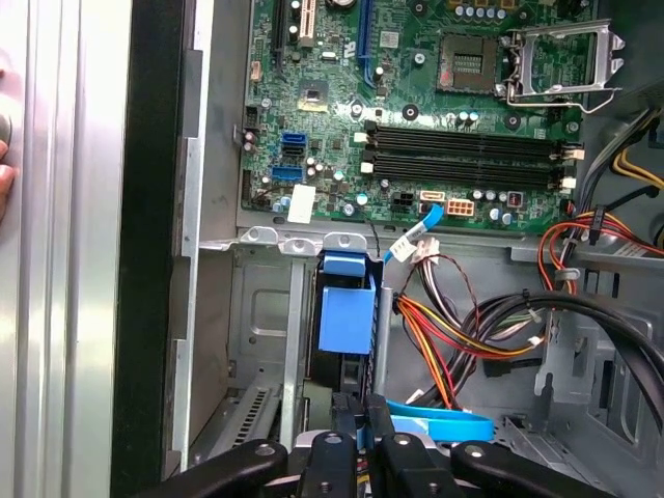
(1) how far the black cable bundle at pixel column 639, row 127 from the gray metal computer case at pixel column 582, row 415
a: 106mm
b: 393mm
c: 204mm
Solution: c
